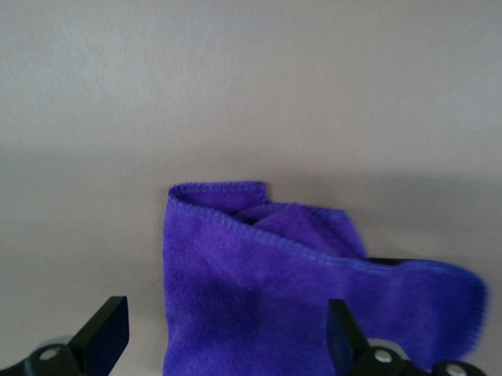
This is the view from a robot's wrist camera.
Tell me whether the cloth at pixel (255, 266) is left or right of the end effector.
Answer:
It's right for the cloth at pixel (255, 266).
